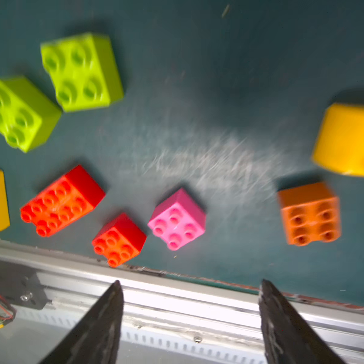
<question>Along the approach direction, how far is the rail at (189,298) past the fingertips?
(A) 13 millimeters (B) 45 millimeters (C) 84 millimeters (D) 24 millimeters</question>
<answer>C</answer>
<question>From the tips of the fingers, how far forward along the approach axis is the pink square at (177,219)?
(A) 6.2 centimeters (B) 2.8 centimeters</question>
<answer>A</answer>
